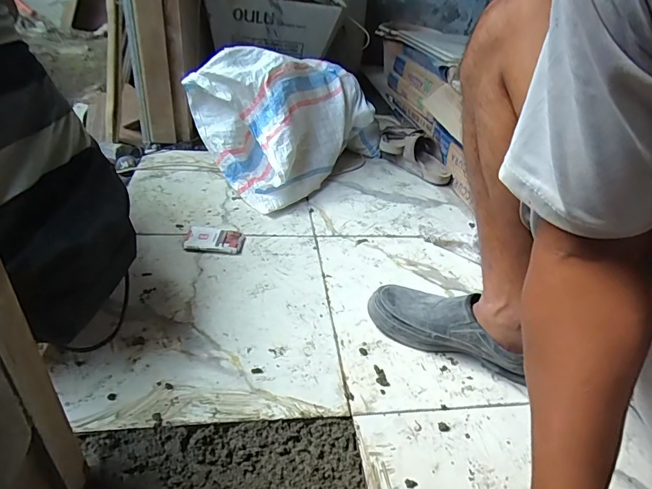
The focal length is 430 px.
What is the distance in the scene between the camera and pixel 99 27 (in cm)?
232.4

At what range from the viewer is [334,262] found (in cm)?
79.8

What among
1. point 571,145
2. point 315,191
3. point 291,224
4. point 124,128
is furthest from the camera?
point 124,128

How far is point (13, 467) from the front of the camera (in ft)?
1.012

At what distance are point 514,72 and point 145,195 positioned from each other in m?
0.775

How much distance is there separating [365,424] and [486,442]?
15.1cm

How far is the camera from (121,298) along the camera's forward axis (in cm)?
66.3

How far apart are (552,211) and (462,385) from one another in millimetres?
358

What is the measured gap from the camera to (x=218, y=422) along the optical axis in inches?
20.30

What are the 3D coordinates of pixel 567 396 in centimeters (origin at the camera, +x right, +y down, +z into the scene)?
(17.5, 11.1, 31.0)

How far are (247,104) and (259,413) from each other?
65.9 cm

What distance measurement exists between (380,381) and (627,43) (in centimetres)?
48.0

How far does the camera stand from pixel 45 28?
2.136m

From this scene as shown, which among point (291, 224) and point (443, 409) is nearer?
point (443, 409)

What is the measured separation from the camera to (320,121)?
1022 millimetres

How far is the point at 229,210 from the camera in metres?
0.907

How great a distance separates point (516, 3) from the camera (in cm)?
41.9

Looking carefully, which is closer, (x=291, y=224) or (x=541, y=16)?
(x=541, y=16)

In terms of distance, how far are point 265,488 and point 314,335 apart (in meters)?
0.224

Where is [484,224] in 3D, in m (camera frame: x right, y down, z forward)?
(0.204, -0.025, 0.549)

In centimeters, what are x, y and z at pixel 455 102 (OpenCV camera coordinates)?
(33.9, -37.1, 111.3)

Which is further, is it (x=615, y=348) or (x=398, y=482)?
(x=398, y=482)

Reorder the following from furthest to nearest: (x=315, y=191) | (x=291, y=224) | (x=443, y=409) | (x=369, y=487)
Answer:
1. (x=315, y=191)
2. (x=291, y=224)
3. (x=443, y=409)
4. (x=369, y=487)
